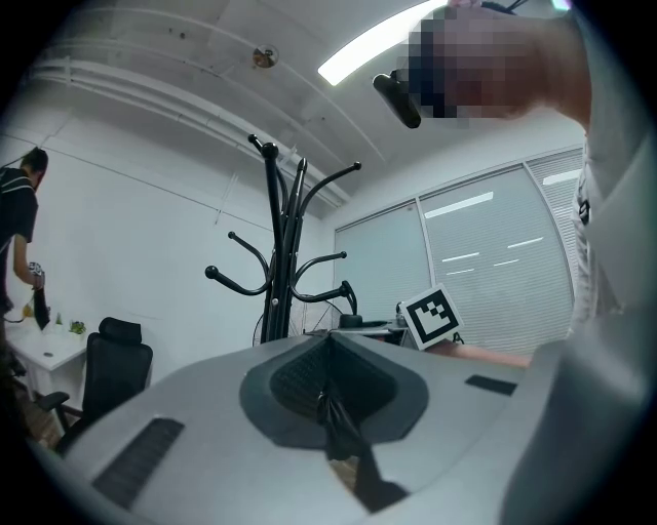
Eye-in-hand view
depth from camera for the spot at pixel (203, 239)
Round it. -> 117 centimeters or so.
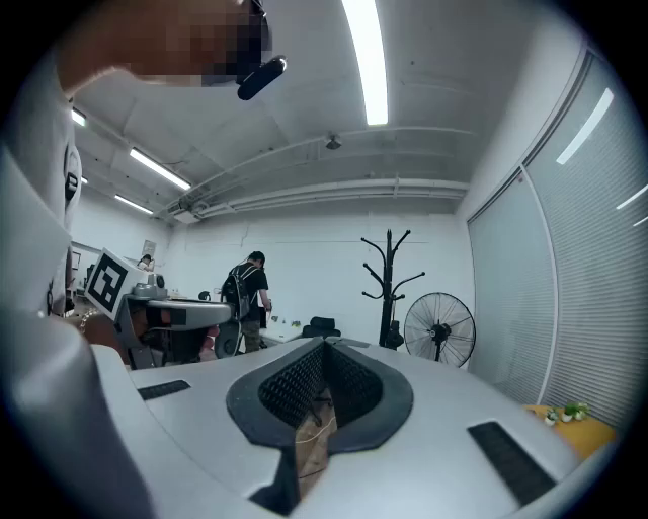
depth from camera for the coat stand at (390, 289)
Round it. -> 78 centimeters or so.
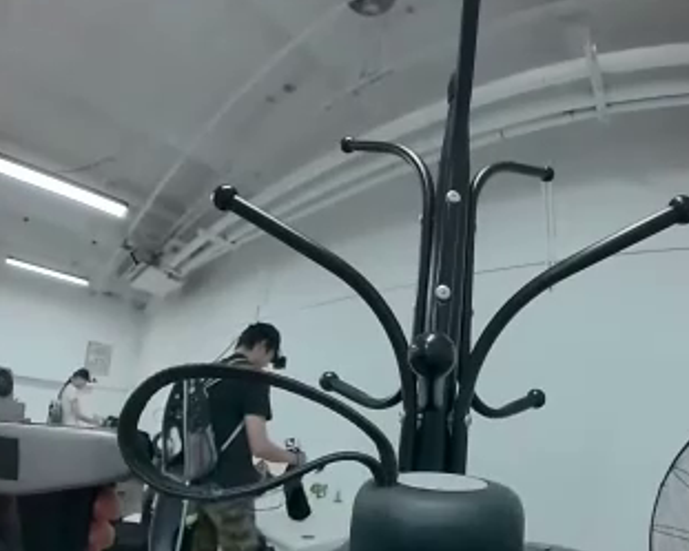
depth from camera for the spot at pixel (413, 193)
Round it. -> 228 centimeters or so.
